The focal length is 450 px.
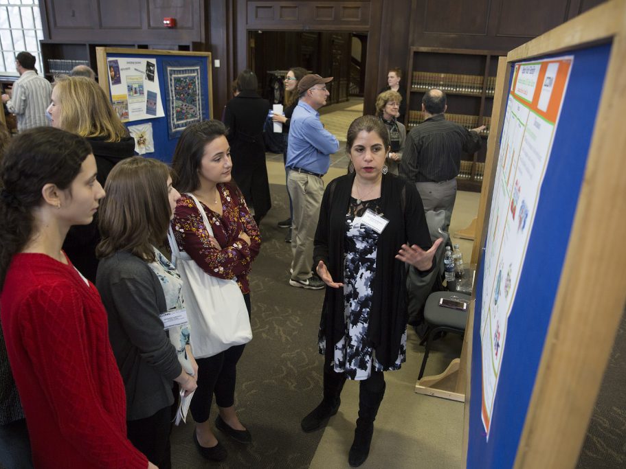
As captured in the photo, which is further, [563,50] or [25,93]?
[25,93]

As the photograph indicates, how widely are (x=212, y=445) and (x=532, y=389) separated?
1.98 metres

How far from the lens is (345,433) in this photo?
2.38 metres

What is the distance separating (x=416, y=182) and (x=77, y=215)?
314 cm

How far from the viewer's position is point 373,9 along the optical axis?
23.2 feet

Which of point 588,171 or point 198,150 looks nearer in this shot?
point 588,171

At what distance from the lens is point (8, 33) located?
30.9 ft

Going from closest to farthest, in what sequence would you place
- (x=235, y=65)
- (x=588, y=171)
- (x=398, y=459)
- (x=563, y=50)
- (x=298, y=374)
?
(x=588, y=171) → (x=563, y=50) → (x=398, y=459) → (x=298, y=374) → (x=235, y=65)

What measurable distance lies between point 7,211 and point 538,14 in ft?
24.0

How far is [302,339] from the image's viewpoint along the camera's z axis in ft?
10.4

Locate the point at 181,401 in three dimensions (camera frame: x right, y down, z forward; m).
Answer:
(-0.50, 0.63, 1.69)

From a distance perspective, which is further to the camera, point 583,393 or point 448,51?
point 448,51

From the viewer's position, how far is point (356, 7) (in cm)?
718

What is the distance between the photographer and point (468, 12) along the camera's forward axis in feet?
21.7

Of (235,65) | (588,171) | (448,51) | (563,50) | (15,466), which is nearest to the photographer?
(588,171)

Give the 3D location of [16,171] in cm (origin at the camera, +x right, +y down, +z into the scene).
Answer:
(-71, -15, 108)

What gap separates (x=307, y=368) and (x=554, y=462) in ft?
8.06

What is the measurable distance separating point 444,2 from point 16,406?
7166mm

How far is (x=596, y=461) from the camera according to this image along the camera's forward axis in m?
2.23

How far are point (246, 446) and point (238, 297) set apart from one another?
2.84 feet

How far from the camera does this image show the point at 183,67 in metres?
4.38

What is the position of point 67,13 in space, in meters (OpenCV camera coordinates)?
(-4.71, -4.25, 8.68)

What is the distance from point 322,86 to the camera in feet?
11.9
